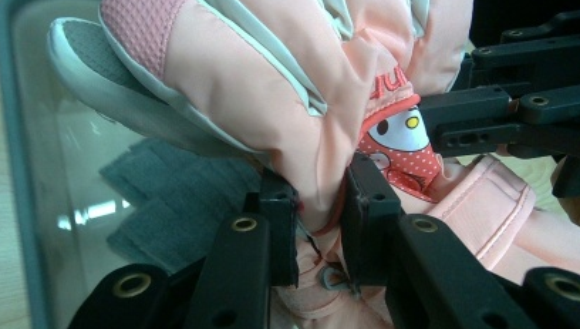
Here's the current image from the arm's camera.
The image puts the spot at (x=565, y=53) at a depth of 13 centimeters.
The z-distance from the camera to the spot at (x=371, y=127) is 11 centimeters.
The spot at (x=431, y=22) has a depth from the camera of 11 centimeters.
The spot at (x=292, y=259) appears at a camera distance of 8 centimeters.
In this photo, of the spot at (x=167, y=285) and the spot at (x=50, y=163), the one closer to the camera is the spot at (x=167, y=285).
The spot at (x=307, y=56) appears at a camera distance of 8 centimeters.
